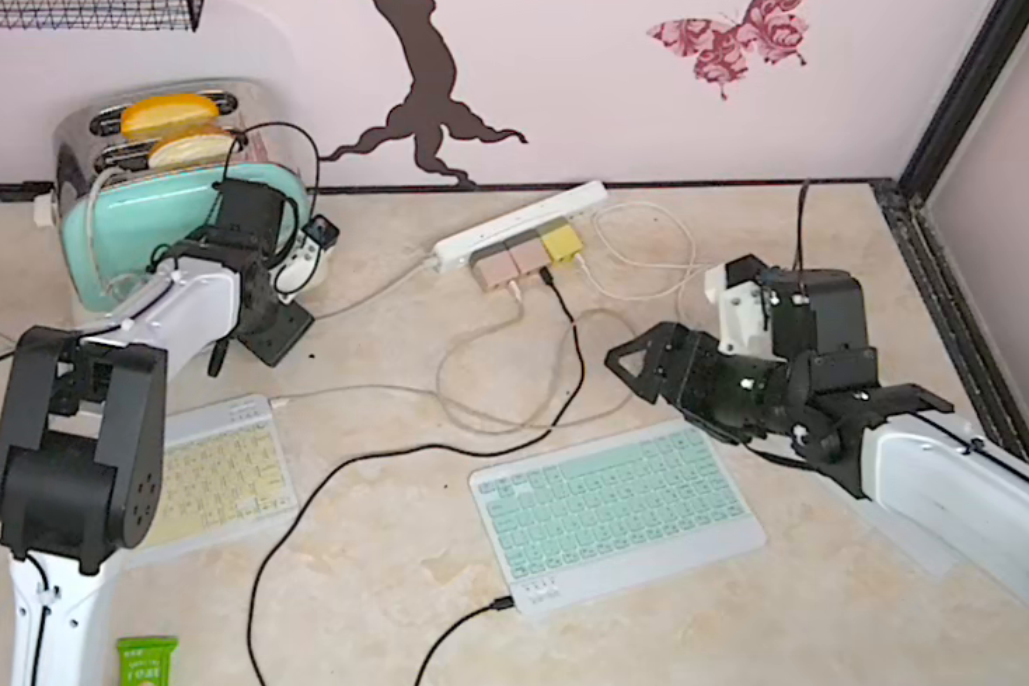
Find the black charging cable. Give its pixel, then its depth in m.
(560, 299), 1.130 m
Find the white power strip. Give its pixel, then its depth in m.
(452, 256), 1.130 m
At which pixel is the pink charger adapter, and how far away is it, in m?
(499, 271), 1.131 m
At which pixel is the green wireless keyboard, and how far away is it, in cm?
(568, 525), 95.4 cm
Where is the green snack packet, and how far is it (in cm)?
(147, 671), 86.0 cm
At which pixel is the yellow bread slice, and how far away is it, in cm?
(161, 115), 102.5 cm
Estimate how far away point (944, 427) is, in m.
0.624
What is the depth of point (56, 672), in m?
0.629
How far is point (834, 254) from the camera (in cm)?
118.3
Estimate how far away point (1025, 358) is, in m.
1.110
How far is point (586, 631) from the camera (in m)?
0.895
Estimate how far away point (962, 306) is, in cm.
118.0
